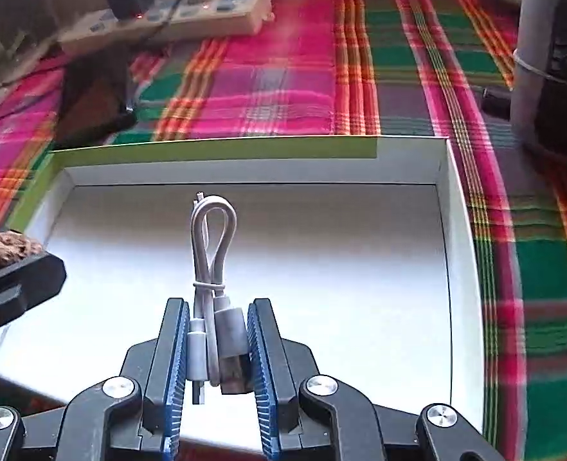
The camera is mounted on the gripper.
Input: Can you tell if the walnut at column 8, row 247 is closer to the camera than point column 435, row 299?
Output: Yep
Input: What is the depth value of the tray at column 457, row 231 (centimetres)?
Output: 16.9 centimetres
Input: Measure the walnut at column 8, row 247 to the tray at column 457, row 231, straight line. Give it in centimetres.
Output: 19.4 centimetres
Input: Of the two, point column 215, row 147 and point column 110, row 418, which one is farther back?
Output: Point column 215, row 147
